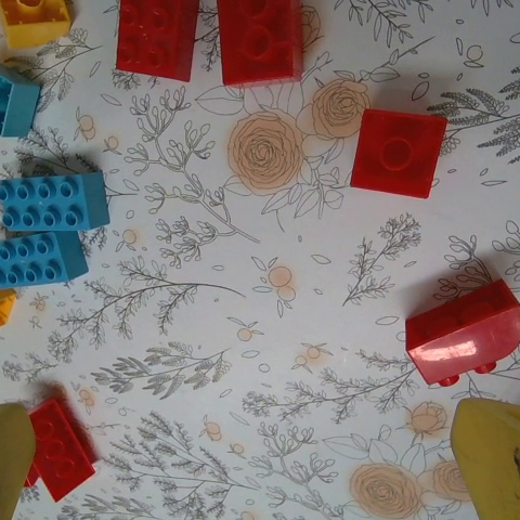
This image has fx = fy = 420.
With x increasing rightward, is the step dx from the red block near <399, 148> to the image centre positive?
No.
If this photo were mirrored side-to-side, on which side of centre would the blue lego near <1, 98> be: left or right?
Right.
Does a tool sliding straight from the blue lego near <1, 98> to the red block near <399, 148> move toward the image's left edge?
No.
